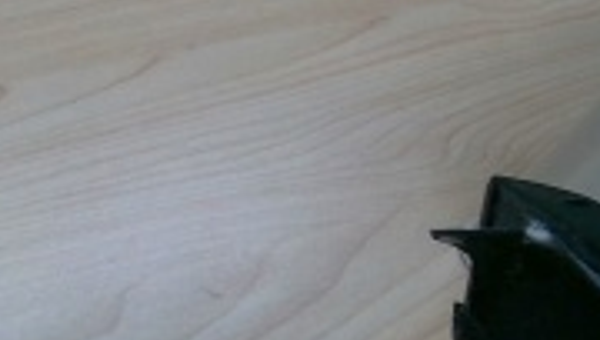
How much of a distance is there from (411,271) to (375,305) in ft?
0.071

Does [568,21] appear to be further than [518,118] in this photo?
Yes

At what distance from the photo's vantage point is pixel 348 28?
0.344 meters

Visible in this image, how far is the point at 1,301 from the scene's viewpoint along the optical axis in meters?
0.216

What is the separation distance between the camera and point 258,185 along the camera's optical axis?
27.6 centimetres

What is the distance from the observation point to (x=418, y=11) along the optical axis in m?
0.366

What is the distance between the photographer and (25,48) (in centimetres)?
28.2

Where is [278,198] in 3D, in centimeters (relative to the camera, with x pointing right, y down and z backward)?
(-0.9, 1.1, -27.5)

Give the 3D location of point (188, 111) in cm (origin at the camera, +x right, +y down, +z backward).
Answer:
(-4.5, -2.3, -28.7)

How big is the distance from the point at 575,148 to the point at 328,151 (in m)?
0.090

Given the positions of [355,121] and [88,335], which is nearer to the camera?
[88,335]

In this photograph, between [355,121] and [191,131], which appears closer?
[191,131]

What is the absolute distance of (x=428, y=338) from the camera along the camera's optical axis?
258 millimetres

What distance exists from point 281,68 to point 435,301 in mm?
116

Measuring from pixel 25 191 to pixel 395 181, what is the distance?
14.2cm

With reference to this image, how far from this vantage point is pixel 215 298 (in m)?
0.241

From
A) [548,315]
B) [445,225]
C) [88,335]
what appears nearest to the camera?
[548,315]

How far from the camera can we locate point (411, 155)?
12.13 inches

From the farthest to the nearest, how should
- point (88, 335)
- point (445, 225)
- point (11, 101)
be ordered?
point (445, 225) → point (11, 101) → point (88, 335)

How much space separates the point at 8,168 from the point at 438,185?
6.54 inches

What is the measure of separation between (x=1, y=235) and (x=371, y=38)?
7.51 inches

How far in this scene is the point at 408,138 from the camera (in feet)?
1.029

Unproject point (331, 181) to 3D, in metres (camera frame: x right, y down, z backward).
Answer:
(0.011, 0.005, -0.287)
